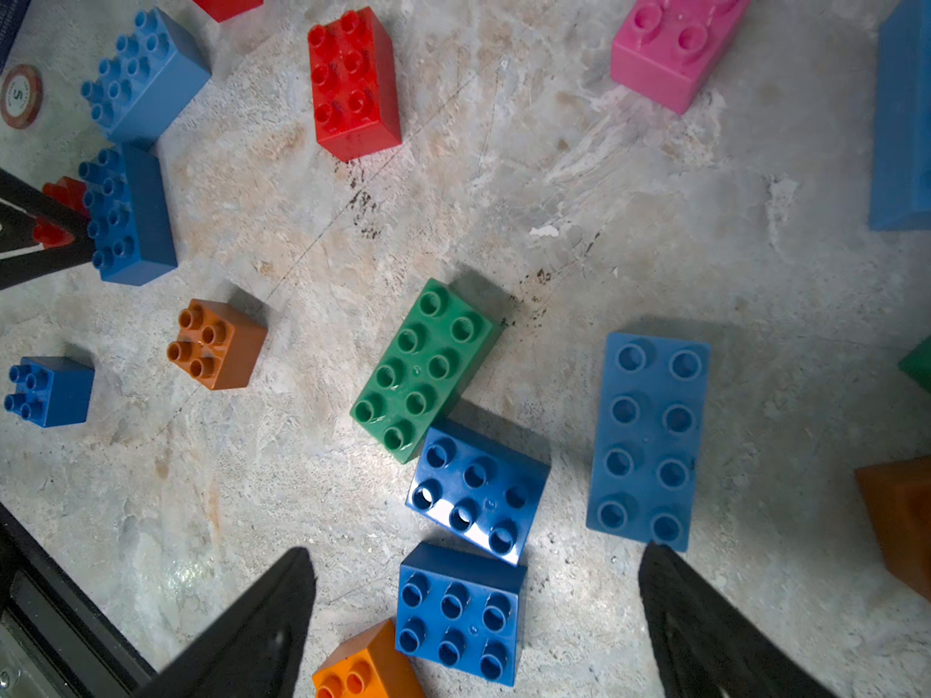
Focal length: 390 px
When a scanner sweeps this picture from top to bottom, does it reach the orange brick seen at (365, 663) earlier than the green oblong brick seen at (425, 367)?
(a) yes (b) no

b

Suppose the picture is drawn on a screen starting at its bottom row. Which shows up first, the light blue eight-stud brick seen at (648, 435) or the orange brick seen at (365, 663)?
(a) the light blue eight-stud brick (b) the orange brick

b

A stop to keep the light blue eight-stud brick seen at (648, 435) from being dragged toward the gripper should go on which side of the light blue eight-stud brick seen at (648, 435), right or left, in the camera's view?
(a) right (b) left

b

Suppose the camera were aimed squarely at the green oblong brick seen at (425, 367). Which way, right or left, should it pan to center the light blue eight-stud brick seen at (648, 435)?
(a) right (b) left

a

